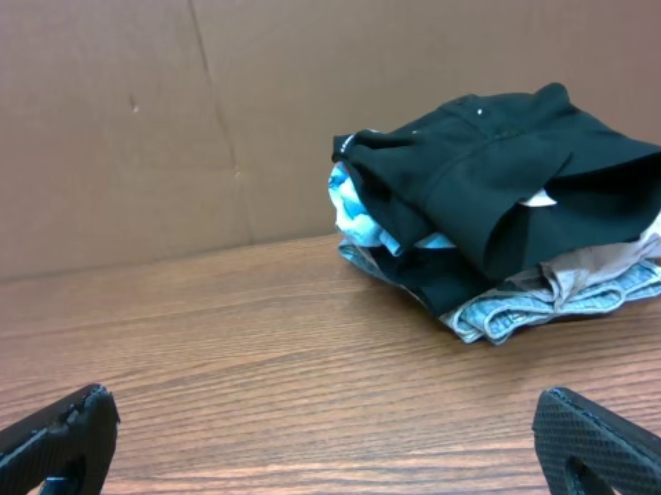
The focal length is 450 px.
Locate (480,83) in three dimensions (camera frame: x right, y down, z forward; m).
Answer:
(0.185, -0.202, 0.552)

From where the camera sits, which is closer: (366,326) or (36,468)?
(36,468)

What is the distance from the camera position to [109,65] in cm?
52.4

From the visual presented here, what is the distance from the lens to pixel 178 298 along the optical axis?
54.4 centimetres

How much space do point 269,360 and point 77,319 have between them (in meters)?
0.28

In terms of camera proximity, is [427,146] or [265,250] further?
[265,250]

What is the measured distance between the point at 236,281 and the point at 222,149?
0.17 m

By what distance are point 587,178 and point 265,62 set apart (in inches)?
14.72

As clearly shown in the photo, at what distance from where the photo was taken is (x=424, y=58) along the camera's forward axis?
53.5 cm

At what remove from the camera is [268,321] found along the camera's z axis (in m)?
0.47

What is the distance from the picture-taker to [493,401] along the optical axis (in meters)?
0.33

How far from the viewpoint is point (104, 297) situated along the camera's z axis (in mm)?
582

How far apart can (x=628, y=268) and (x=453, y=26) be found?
0.33m

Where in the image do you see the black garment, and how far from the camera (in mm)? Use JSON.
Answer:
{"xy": [509, 174], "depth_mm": 329}

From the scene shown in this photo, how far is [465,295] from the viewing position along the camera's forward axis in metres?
0.35

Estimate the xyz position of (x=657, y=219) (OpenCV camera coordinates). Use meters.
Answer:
(0.282, -0.024, 0.386)

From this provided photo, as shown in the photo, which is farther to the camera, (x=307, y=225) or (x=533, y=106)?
(x=307, y=225)

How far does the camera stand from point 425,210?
32.4 centimetres
